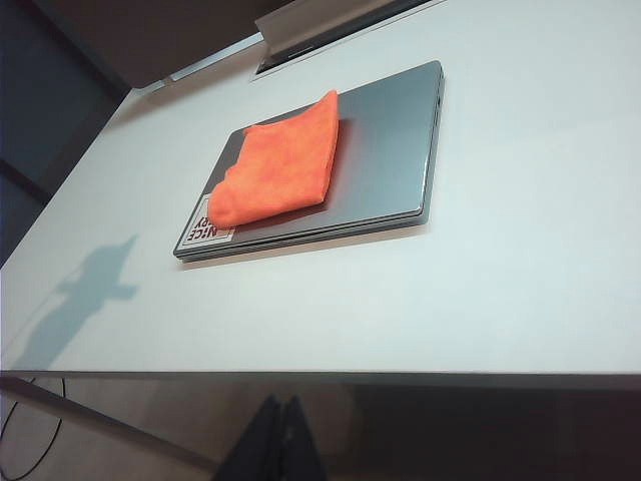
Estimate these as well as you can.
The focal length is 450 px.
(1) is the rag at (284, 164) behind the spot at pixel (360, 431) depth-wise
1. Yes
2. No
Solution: 2.
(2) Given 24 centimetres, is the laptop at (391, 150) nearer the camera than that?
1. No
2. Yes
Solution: 1.
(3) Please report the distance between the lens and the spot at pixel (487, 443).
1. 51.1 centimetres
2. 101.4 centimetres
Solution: 2.
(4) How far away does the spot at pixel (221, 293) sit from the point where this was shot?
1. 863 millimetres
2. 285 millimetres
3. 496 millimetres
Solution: 3.
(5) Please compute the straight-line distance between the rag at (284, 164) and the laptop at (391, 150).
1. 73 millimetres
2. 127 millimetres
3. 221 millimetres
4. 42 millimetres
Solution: 2.
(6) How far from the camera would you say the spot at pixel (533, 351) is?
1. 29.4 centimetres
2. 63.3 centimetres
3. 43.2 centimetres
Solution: 1.
